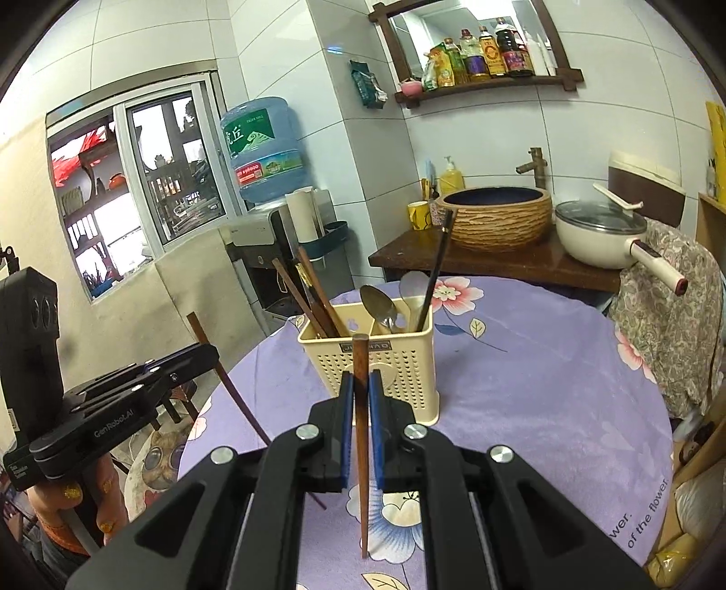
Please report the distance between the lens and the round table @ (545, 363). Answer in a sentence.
It's roughly 33.9 centimeters from the lens.
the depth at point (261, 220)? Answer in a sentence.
It's roughly 82.0 centimeters from the lens.
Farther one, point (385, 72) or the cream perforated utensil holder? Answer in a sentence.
Point (385, 72) is deeper.
